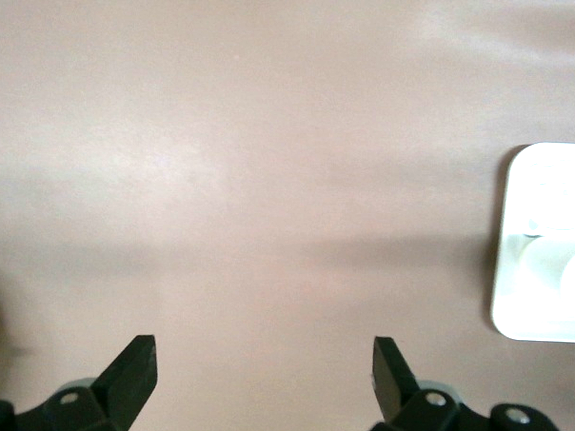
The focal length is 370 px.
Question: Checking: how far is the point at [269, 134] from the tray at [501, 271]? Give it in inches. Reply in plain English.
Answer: The vector from the point at [269, 134] to the tray at [501, 271] has a length of 11.9 inches.

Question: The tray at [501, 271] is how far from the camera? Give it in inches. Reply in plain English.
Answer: The tray at [501, 271] sits 16.4 inches from the camera.

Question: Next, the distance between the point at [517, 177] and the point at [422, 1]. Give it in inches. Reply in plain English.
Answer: The actual distance between the point at [517, 177] and the point at [422, 1] is close to 8.5 inches.

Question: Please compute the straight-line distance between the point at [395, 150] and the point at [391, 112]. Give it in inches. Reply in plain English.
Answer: From the point at [395, 150] to the point at [391, 112] it is 1.6 inches.

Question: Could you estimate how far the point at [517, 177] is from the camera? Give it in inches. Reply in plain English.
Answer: Relative to the camera, the point at [517, 177] sits at a depth of 15.9 inches.

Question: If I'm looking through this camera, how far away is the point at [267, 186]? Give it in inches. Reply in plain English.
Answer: From the viewpoint of this photo, the point at [267, 186] is 16.3 inches away.

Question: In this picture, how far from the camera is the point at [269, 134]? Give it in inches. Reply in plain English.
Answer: The image puts the point at [269, 134] at a depth of 16.0 inches.

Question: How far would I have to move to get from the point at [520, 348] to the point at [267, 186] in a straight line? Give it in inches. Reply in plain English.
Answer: The point at [520, 348] and the point at [267, 186] are 13.9 inches apart.

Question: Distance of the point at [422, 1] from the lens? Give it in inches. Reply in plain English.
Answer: In this image, the depth of the point at [422, 1] is roughly 15.2 inches.

